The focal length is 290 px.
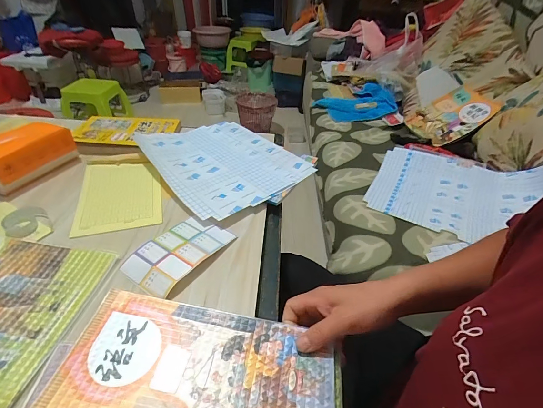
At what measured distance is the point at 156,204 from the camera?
1.652 ft

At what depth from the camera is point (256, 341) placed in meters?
0.311

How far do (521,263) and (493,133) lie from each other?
87.9cm

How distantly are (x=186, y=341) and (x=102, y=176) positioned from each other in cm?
37.3

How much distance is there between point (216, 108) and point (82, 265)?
6.607ft

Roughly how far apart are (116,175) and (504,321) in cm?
58.0

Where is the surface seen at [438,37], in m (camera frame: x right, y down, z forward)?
(0.799, -0.795, 1.406)

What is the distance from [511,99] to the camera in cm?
93.9

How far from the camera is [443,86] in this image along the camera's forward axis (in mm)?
1182

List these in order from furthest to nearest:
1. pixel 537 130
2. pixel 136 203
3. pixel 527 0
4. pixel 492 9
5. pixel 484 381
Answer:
pixel 492 9, pixel 527 0, pixel 537 130, pixel 136 203, pixel 484 381

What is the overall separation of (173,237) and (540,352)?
0.399 metres

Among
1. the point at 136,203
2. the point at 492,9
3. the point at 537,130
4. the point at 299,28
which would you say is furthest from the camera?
the point at 299,28

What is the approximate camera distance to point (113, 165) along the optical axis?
0.565 metres

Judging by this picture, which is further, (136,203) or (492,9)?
(492,9)

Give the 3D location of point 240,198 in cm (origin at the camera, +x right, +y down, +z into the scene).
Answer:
(-5.3, -0.9, 50.4)

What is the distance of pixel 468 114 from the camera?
1.051 m

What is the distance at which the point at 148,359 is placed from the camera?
0.964 ft

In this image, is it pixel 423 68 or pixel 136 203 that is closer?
pixel 136 203

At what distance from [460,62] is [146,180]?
138.5 cm

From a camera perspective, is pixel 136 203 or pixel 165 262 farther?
pixel 136 203

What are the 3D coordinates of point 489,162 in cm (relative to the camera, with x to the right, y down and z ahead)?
(65.8, -12.4, 88.9)

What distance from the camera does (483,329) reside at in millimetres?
205

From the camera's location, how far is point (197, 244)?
0.424 meters
